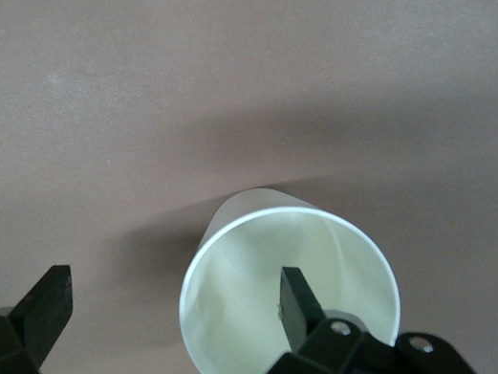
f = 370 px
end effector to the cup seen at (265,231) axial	5 centimeters
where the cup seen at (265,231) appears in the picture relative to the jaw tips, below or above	above
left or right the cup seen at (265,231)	right
